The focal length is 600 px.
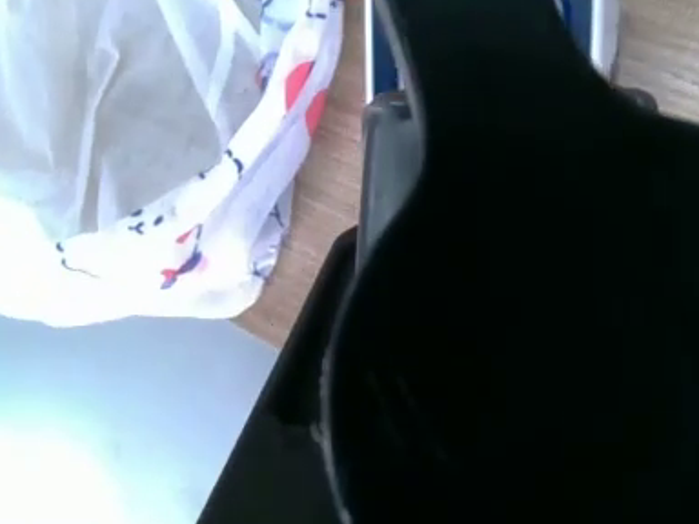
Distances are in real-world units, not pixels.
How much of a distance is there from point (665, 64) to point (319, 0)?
0.486 feet

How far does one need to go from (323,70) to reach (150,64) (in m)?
0.141

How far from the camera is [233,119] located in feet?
1.094

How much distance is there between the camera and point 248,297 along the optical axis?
0.326 meters

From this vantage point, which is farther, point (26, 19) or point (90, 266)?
point (26, 19)

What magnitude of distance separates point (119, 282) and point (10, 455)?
160.2 cm

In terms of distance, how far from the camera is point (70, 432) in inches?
60.62

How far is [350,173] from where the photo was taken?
12.16 inches

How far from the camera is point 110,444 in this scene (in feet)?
4.870

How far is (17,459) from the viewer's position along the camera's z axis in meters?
1.603

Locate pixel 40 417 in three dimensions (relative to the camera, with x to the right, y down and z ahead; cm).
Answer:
(-77.6, 39.6, 158.5)

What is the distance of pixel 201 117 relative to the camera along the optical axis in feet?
1.137

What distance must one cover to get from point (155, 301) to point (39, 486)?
153.9cm

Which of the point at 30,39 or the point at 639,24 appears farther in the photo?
the point at 30,39

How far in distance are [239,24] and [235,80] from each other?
30mm

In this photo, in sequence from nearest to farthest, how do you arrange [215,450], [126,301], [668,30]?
[668,30]
[126,301]
[215,450]

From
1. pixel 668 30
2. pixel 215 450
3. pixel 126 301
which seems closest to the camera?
pixel 668 30

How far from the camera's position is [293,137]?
28.6 centimetres

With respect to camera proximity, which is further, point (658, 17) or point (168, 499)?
point (168, 499)

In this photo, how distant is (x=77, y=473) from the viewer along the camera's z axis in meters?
1.525

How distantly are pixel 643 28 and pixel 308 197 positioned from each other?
0.178 meters

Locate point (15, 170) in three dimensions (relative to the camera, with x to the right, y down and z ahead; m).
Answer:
(-0.201, -0.056, 0.383)

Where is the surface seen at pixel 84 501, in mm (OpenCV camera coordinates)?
(-642, 587, 1513)
